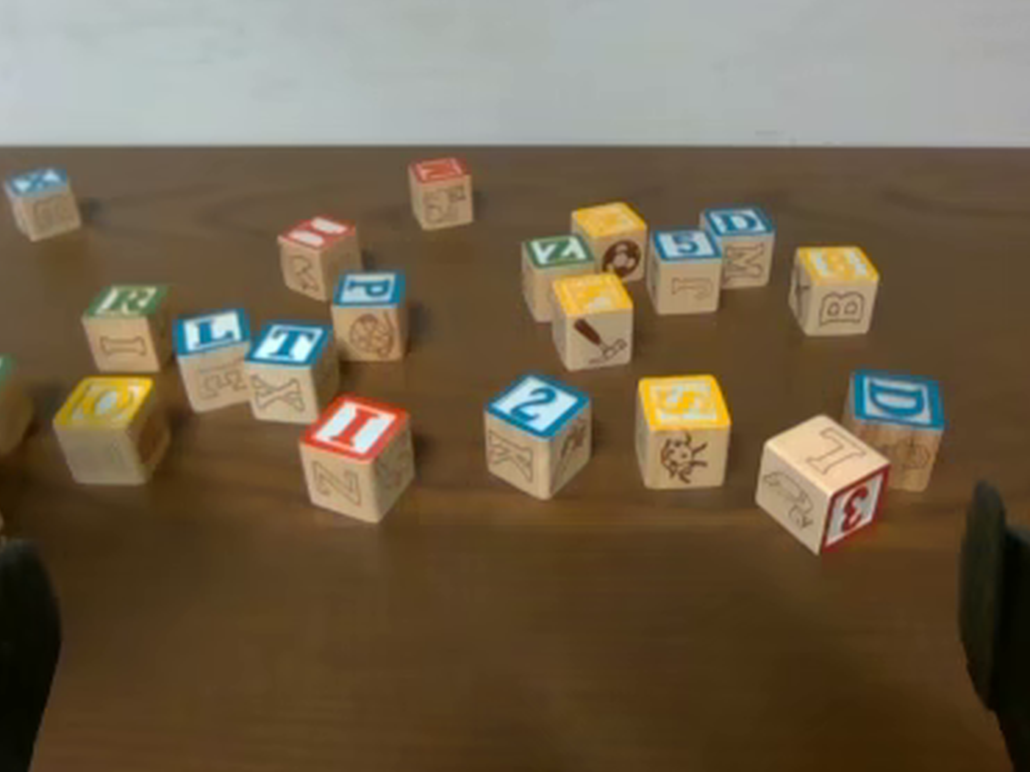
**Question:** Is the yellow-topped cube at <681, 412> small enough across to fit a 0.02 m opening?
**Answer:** No

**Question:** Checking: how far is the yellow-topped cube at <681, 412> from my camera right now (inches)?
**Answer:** 12.7 in

